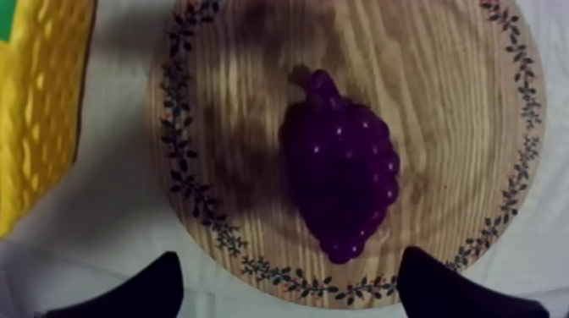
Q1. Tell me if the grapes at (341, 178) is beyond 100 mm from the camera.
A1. Yes

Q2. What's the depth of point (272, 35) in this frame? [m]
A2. 0.241 m from the camera.

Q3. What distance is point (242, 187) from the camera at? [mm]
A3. Roughly 268 mm from the viewpoint.

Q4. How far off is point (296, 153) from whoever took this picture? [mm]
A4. Looks like 233 mm.

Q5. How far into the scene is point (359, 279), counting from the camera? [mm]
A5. 289 mm from the camera.

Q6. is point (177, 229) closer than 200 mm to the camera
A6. No

